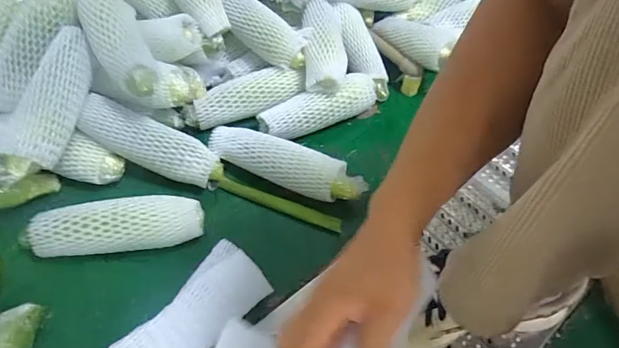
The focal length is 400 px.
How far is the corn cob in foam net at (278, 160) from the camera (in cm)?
61.1
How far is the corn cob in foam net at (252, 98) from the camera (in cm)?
68.2
